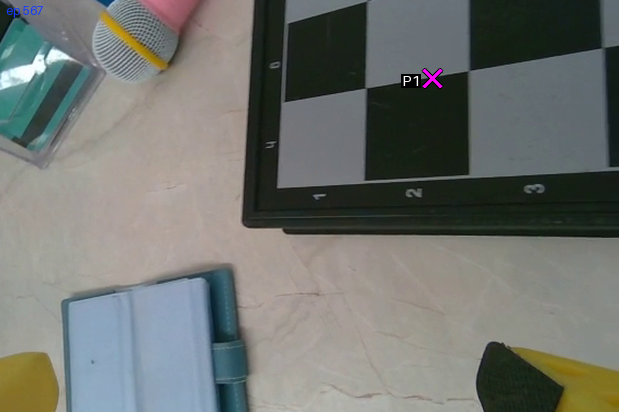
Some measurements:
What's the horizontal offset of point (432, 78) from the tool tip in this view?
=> Roughly 2.5 inches to the right.
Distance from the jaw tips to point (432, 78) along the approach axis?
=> Estimated 4.1 inches.
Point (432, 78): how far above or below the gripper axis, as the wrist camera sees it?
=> 1.8 inches up relative to the gripper axis.
